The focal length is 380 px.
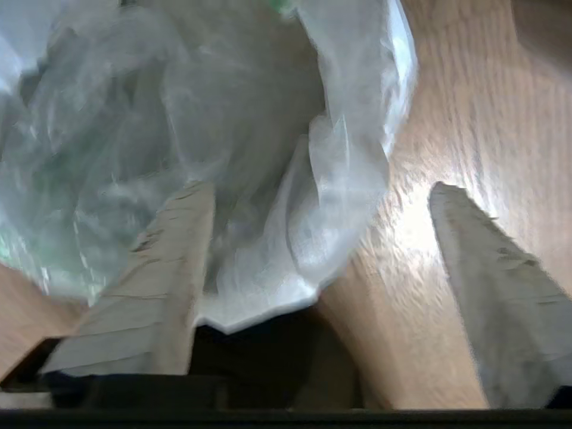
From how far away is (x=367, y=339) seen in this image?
2.146 feet

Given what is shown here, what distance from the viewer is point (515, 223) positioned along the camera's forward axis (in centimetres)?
46.7

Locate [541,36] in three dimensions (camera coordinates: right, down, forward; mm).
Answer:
(236, -165, 349)

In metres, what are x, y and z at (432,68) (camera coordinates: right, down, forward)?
(0.150, -0.150, 0.390)

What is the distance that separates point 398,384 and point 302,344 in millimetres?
280

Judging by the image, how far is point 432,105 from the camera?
40.9 cm

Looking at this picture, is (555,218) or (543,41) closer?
(543,41)

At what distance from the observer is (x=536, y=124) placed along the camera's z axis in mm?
397

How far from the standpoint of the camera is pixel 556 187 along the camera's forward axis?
16.96 inches

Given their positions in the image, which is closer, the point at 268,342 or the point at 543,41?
the point at 543,41

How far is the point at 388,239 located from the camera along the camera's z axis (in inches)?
20.65

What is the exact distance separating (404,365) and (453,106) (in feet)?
1.53

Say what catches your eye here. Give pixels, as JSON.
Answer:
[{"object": "trash bag", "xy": [159, 119]}]

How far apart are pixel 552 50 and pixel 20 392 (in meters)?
0.68

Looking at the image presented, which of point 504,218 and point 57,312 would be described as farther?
point 57,312

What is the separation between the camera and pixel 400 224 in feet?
1.67

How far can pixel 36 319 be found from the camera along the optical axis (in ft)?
2.73

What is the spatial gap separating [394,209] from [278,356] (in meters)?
0.24
